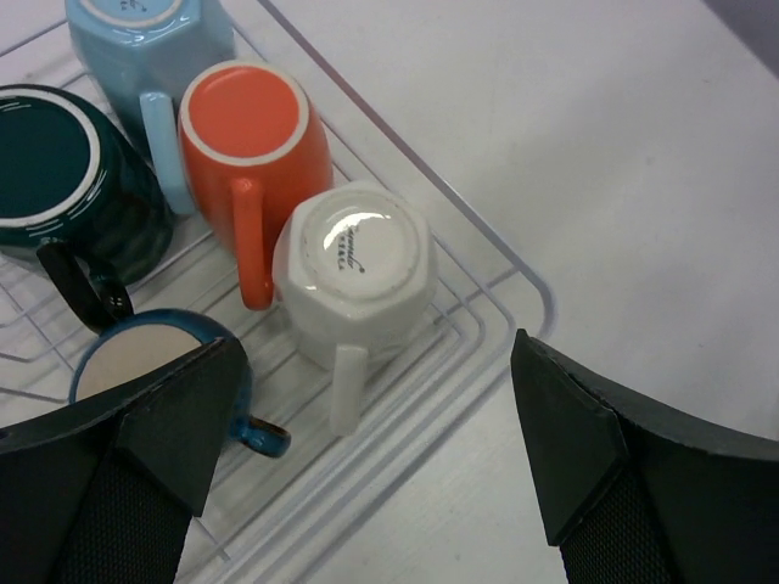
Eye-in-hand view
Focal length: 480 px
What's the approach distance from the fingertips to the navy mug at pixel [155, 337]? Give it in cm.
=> 5.4
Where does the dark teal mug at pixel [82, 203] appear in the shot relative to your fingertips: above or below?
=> above
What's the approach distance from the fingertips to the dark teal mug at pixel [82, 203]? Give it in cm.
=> 9.6
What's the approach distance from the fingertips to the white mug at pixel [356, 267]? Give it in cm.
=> 5.6
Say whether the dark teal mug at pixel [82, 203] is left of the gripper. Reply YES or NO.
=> YES
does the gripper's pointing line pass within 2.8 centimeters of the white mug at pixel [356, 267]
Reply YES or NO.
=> YES
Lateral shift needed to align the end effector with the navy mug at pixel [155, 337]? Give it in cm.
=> 10.6 to the left
